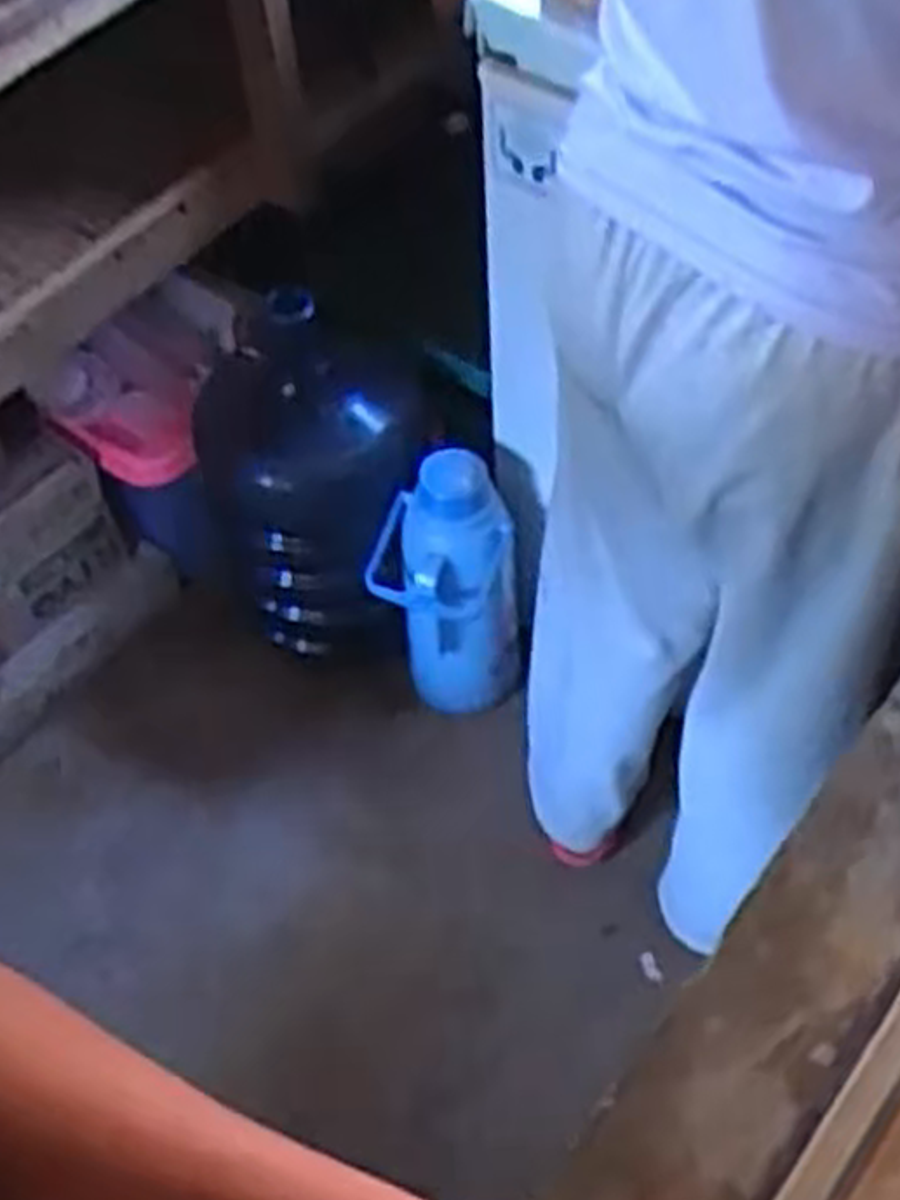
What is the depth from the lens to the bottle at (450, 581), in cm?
163.1
